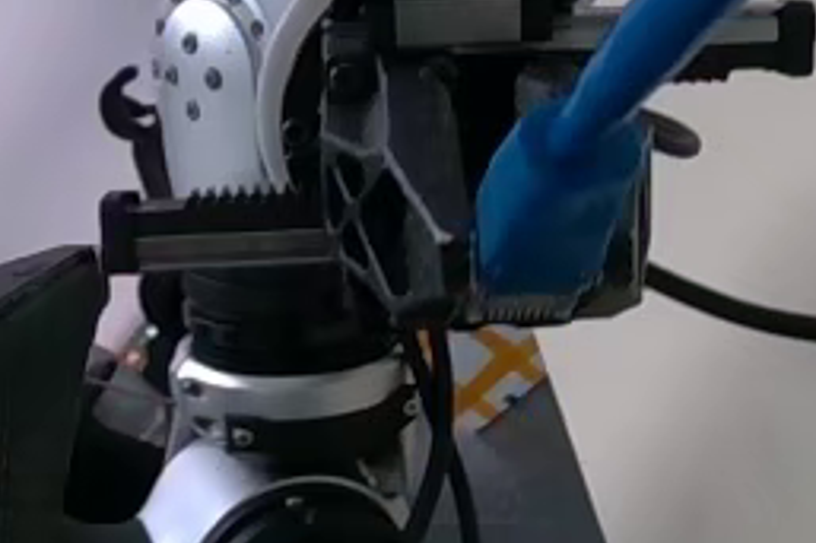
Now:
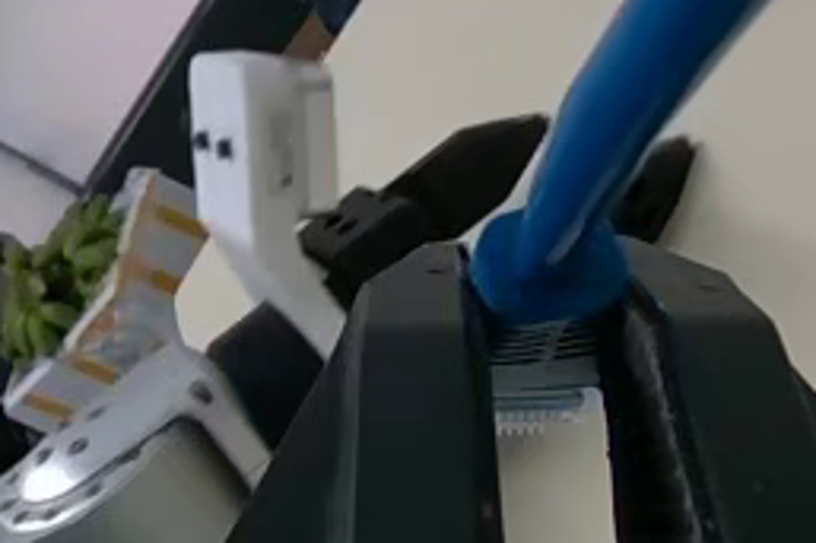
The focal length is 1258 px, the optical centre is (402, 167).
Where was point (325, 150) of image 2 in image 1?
out of view
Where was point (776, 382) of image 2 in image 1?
on the gripper
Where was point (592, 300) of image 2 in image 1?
on the gripper
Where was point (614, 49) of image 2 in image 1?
on the gripper
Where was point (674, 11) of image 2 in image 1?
on the gripper
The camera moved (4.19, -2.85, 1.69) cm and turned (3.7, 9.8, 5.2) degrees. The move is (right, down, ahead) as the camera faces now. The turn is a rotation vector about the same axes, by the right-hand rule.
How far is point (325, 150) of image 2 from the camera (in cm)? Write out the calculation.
In image 1: out of view, so can't triangulate
Depth ≈ 29.4 cm
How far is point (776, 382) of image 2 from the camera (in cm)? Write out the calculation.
In image 1: it moves with the camera, so can't triangulate
Depth ≈ 7.3 cm
